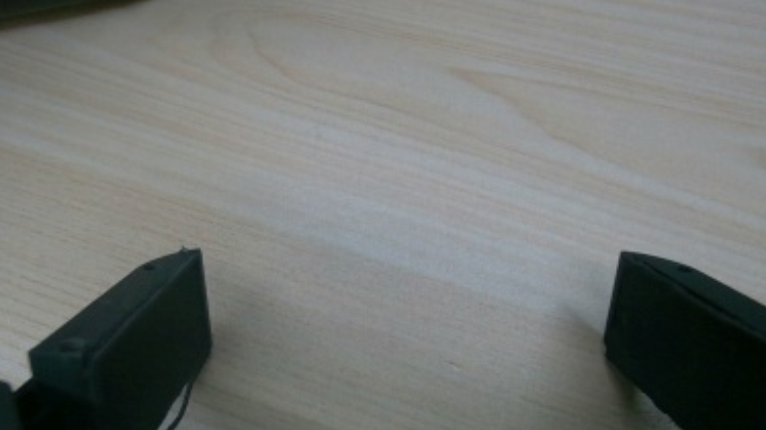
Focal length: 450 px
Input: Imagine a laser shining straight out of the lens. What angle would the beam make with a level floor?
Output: 59°.
